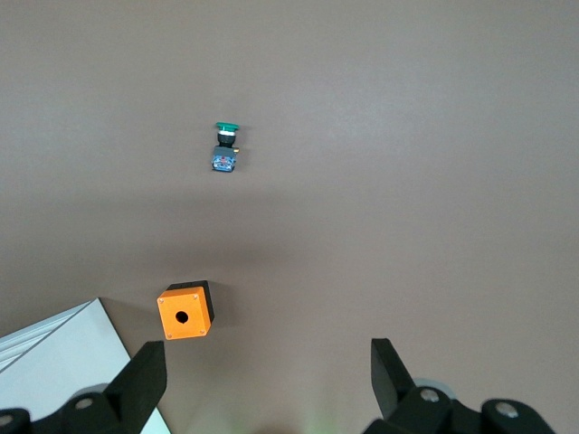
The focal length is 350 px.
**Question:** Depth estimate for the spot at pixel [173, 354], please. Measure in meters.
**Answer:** It's about 0.678 m away.

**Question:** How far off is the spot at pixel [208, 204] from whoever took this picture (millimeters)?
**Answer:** Its depth is about 618 mm.

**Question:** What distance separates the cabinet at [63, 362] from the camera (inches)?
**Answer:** Depth: 20.4 in.

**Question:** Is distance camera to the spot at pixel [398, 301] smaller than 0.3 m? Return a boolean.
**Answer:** false

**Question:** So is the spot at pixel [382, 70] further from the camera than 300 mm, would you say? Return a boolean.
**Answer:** true

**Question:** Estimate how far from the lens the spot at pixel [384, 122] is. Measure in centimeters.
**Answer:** Looks like 58.5 cm.

